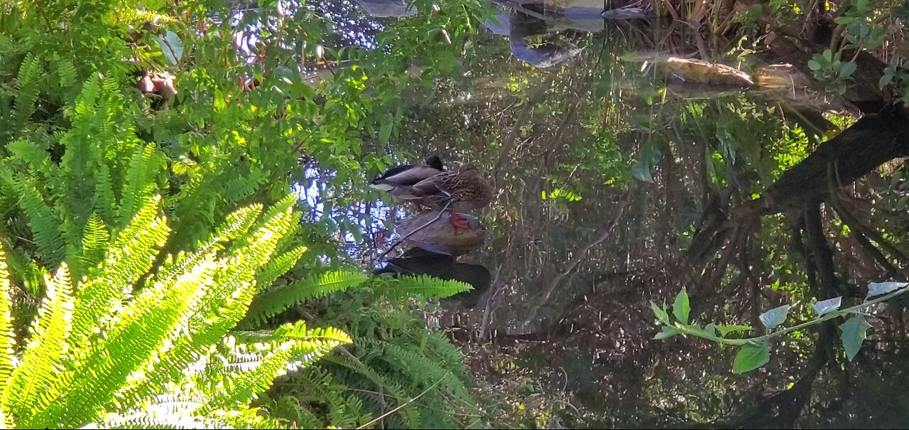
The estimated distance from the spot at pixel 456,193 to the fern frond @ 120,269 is 4.5 ft.
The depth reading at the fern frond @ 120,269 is 7.6 ft.
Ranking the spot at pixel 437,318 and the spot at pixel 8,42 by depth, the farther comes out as the spot at pixel 8,42.
